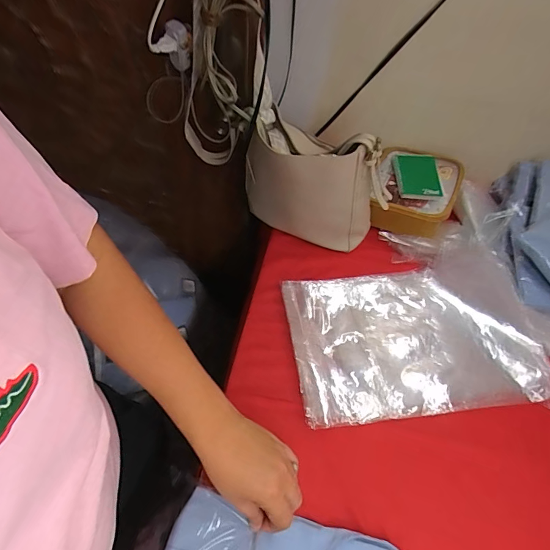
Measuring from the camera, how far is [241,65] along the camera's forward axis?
638mm

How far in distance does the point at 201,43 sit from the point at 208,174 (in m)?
0.304

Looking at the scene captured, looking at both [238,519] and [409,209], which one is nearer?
[238,519]

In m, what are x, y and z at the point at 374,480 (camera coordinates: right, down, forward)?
(0.132, 0.271, 0.498)

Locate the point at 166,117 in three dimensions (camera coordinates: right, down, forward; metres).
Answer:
(-0.207, -0.302, 0.719)

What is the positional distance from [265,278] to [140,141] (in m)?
0.423

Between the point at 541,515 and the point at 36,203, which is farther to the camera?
the point at 541,515

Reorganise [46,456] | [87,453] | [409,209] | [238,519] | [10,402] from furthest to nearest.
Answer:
[409,209] > [238,519] > [87,453] > [46,456] > [10,402]

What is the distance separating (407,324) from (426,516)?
0.277 metres

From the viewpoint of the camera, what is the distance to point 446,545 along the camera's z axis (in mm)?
466

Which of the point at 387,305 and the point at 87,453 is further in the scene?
the point at 387,305

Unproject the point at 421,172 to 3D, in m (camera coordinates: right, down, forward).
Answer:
(0.313, -0.218, 0.801)

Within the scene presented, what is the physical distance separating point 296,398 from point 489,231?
494 millimetres

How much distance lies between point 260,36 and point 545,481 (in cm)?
74.8

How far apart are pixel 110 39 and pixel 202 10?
22.9cm

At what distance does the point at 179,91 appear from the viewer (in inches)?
25.99

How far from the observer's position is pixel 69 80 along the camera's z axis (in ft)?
2.371

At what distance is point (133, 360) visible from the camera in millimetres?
390

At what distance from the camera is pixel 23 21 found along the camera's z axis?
650 mm

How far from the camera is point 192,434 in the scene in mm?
397

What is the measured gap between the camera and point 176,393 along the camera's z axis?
393 mm

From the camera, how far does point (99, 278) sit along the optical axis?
376mm

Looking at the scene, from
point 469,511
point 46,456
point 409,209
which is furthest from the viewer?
point 409,209
